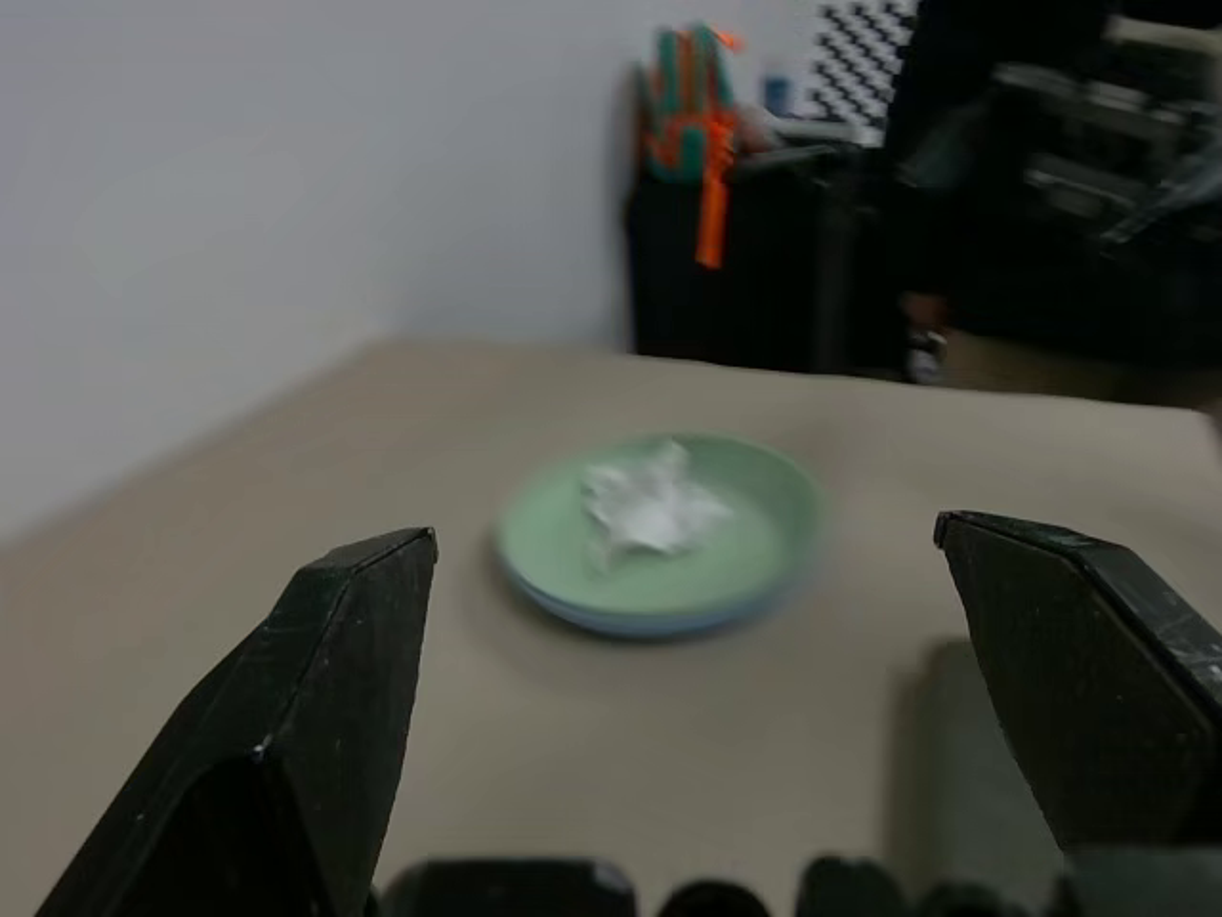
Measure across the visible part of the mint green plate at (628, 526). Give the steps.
True span ≈ 18.3 cm
Opposite edges: (498, 532), (819, 519)
Apparent span = √((819 − 498)² + (532 − 519)²) = 321 px
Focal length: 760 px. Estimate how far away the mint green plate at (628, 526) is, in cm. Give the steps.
Distance from the camera = focal length × true span / apparent span = 760 × 18.3 / 321 = 43.3 cm
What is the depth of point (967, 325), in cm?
93.6
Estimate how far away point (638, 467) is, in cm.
48.7
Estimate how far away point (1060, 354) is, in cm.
88.9
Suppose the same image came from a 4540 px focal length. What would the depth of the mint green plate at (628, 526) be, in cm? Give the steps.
Distance from the camera = focal length × true span / apparent span = 4540 × 18.3 / 321 = 258.8 cm
